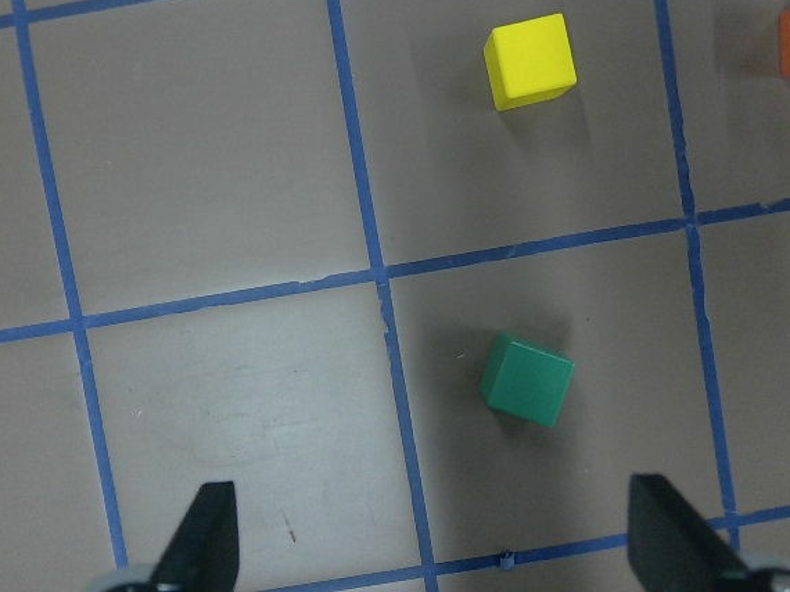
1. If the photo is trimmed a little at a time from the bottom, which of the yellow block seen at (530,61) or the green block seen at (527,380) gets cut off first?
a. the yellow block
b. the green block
b
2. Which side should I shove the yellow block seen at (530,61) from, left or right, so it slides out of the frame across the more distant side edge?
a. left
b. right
b
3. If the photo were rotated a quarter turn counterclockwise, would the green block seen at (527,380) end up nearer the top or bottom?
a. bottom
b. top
b
